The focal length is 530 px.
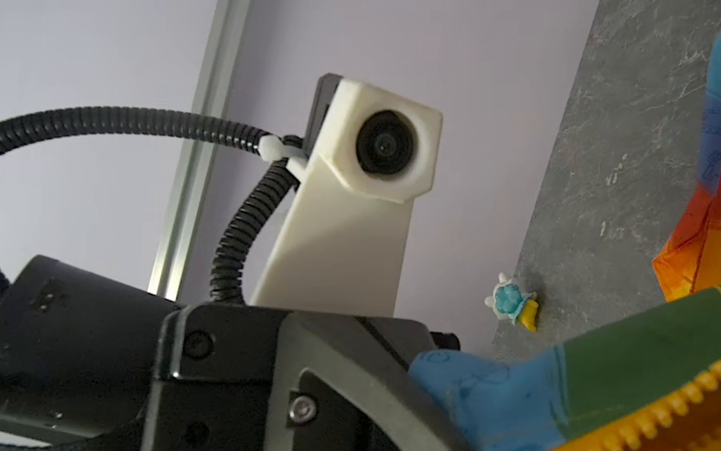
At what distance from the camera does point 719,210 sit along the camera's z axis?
26.7 centimetres

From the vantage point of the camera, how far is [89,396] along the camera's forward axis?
0.22 metres

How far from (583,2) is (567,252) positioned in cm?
32.7

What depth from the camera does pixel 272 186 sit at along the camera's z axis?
202 mm

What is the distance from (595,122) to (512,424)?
50.8cm

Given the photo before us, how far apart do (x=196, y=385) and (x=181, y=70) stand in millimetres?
524

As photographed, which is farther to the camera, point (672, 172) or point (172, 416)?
point (672, 172)

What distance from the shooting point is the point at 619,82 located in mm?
505

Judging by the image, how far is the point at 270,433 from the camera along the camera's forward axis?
0.16m

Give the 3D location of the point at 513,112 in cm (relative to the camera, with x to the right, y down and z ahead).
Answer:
(19.8, -13.6, 65.9)

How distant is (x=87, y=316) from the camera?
225 mm

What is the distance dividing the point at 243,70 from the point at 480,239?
1.078 feet

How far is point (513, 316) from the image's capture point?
1.784ft

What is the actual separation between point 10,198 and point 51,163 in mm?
51

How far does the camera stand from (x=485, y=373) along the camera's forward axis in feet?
0.39

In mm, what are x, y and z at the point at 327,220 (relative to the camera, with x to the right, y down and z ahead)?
(-8, -1, 177)

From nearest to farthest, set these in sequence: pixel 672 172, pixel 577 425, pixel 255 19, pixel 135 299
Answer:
pixel 577 425
pixel 135 299
pixel 672 172
pixel 255 19

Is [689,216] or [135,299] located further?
[689,216]

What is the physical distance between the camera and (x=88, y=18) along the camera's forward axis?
62.1 cm

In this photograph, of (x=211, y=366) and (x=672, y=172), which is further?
(x=672, y=172)

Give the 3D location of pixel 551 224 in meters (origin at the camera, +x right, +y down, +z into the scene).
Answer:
(0.219, -0.002, 0.571)

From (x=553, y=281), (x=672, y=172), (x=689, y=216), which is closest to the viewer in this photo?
(x=689, y=216)

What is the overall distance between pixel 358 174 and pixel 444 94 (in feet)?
1.69
